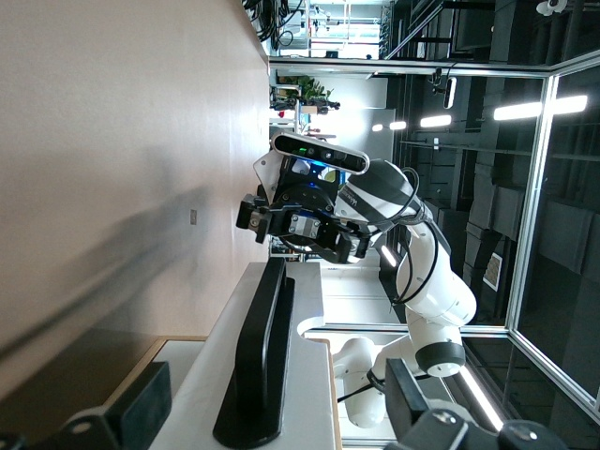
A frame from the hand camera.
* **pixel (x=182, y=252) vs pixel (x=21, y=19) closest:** pixel (x=21, y=19)
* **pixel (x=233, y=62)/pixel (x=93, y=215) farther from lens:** pixel (x=233, y=62)
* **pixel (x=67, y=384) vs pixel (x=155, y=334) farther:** pixel (x=155, y=334)
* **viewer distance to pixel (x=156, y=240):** 426 millimeters
